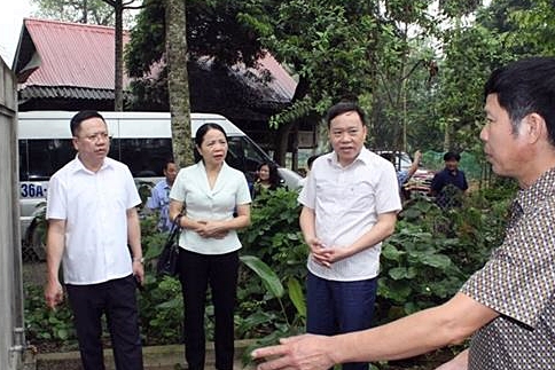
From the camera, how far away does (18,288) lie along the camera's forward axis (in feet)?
12.5

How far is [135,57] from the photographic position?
12589mm

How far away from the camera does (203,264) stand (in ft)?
12.0

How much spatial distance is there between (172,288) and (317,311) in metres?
1.74

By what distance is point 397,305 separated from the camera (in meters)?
4.47

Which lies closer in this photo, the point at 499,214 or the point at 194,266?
the point at 194,266

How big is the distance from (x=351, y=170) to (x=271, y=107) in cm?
1068

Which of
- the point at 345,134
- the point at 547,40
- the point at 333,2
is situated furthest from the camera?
the point at 547,40

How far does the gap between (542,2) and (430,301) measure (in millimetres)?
5215

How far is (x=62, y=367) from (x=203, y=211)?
152cm

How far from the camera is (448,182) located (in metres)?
8.31

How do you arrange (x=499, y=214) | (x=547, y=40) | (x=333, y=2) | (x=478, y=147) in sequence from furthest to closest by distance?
(x=478, y=147)
(x=547, y=40)
(x=333, y=2)
(x=499, y=214)

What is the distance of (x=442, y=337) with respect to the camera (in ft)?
4.95

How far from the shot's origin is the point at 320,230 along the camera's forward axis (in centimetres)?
335

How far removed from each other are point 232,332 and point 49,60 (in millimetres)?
12463

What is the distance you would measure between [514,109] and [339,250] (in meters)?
1.66

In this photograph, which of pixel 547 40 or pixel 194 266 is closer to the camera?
pixel 194 266

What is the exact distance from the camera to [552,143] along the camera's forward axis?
162 cm

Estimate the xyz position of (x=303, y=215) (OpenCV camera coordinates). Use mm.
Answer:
(149, 179, 3587)

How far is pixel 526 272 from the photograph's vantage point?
1.48m

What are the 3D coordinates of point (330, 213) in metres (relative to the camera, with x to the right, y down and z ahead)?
(0.28, 0.15, 3.30)

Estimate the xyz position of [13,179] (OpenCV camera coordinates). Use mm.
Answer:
(-1650, -36, 3865)

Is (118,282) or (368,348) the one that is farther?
(118,282)
